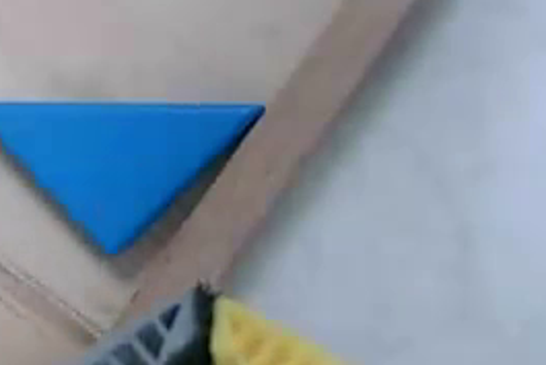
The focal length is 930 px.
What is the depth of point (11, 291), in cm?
16.1
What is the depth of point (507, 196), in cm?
15.5
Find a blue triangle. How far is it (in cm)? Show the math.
Location: (112, 163)
Edges: (116, 104), (116, 252)
Size in the image = 252 − 104 = 148 px
Real size ≈ 2.5 cm
Distance from the camera = focal length × real size ÷ size in the image = 930 × 2.5 ÷ 148 = 15.7 cm
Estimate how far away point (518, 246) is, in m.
0.15
